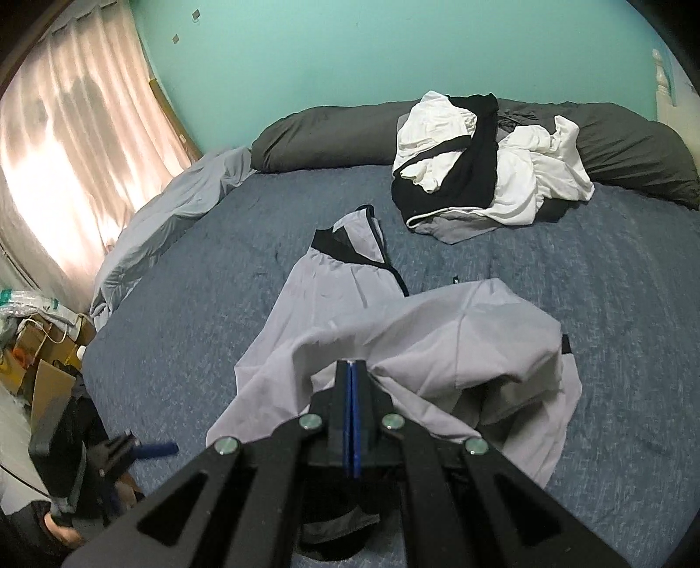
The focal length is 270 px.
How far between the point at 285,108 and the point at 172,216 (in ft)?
2.63

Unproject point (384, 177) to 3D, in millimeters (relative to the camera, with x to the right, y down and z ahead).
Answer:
(103, -378, 747)

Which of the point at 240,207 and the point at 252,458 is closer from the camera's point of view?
the point at 252,458

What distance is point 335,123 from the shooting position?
857mm

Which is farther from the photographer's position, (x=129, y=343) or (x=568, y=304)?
(x=129, y=343)

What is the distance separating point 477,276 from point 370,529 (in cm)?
40.0

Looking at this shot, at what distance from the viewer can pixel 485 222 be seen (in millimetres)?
477

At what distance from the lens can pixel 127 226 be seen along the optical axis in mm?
1016

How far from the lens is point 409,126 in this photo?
0.66m

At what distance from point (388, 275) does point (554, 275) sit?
11.56 inches

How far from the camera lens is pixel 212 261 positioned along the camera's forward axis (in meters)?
0.71

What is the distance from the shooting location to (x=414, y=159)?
24.35 inches

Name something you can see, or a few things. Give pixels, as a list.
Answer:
- curtain [65, 144]
- bed [612, 306]

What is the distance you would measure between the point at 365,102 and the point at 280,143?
1.389 feet

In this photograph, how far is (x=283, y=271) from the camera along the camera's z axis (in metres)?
0.57

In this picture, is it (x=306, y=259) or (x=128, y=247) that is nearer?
(x=306, y=259)

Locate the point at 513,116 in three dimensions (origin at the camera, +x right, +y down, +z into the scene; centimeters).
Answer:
(47.8, -54.3, 53.6)

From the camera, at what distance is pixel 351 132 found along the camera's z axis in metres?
0.80
